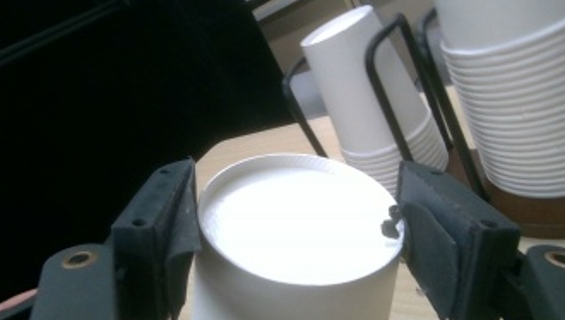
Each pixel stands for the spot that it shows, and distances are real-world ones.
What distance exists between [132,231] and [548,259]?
74mm

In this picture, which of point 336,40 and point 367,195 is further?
point 336,40

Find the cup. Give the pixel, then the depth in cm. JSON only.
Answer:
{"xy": [293, 255], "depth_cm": 8.4}

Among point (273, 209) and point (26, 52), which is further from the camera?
point (26, 52)

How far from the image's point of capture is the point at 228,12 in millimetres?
1370

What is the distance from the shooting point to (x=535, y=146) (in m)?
0.206

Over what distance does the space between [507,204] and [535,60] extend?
0.092 meters

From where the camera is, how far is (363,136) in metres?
0.268

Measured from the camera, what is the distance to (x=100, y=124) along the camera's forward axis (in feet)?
4.045

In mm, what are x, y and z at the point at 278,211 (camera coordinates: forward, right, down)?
(102, -1, 14)

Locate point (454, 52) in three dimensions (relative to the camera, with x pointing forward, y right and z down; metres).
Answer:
(0.208, 0.093, -0.059)

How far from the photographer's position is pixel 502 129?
210mm

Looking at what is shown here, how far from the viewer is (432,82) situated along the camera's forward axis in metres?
0.208

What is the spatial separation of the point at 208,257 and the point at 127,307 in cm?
2.2

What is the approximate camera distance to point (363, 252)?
0.088m

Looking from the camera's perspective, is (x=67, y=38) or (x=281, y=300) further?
(x=67, y=38)

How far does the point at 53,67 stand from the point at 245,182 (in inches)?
50.67

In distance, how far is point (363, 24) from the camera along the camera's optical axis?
9.48 inches
